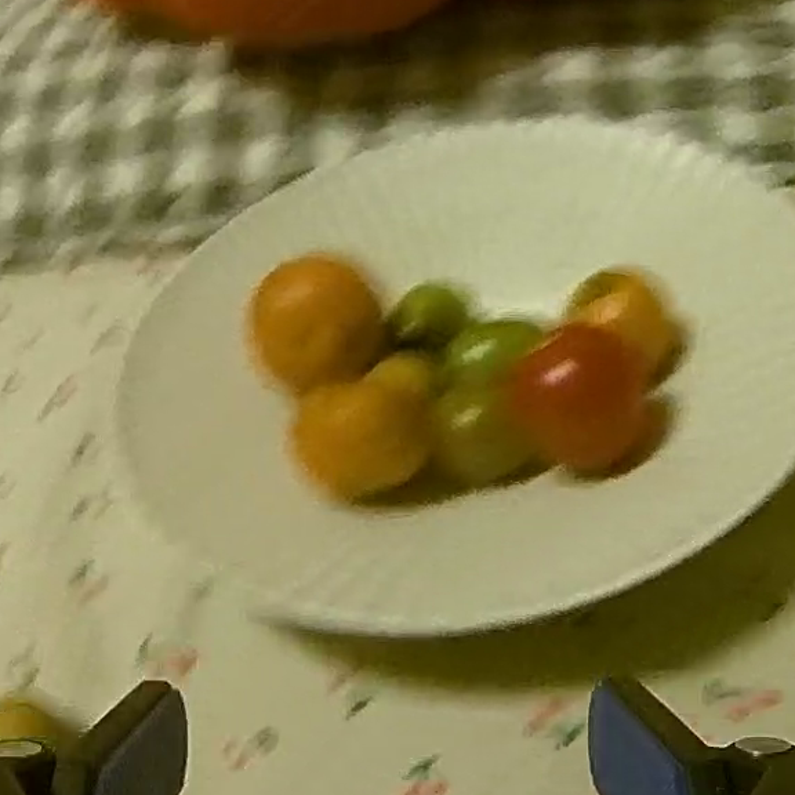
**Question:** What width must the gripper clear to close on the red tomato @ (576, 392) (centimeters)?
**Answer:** around 3 centimeters

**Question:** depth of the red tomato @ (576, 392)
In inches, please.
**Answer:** around 10 inches

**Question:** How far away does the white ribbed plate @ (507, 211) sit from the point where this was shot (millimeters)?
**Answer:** around 344 millimeters

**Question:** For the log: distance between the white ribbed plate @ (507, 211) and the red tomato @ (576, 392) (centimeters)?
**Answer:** around 11 centimeters

